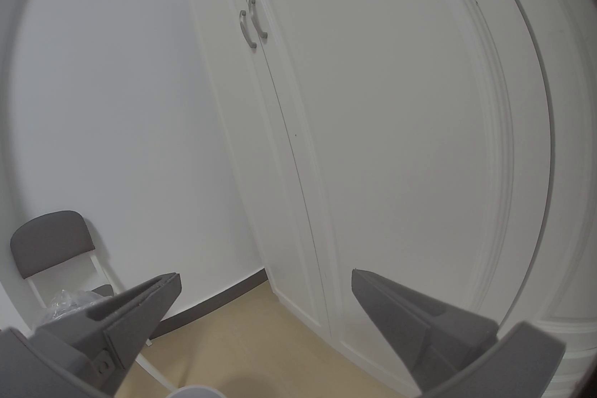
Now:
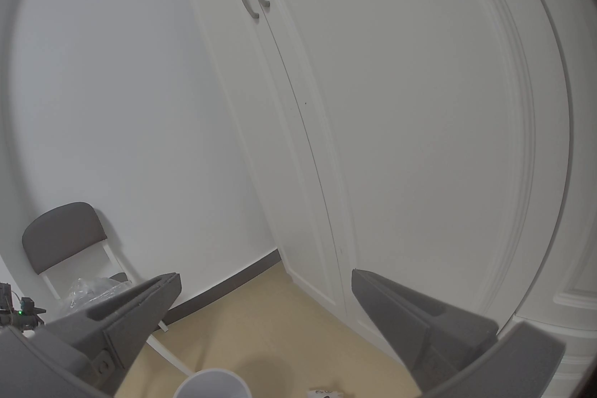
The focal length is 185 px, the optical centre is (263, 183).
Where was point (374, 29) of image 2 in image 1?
[363, 72]
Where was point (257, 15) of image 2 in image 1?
[254, 45]
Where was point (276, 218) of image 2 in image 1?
[263, 239]
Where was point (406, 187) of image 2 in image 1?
[386, 221]
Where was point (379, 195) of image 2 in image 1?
[361, 226]
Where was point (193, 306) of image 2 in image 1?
[178, 321]
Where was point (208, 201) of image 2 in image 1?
[197, 218]
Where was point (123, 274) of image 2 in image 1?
[109, 286]
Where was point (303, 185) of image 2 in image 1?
[290, 211]
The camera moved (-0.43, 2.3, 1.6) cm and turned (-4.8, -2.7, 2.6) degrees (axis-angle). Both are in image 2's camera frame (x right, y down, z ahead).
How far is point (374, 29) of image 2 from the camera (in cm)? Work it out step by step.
Match in image 1: (363, 72)
Lens distortion: too large to triangulate
Estimated depth ≈ 16.6 cm
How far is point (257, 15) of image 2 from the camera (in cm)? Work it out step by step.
Match in image 1: (254, 45)
Lens distortion: too large to triangulate
Estimated depth ≈ 31.0 cm
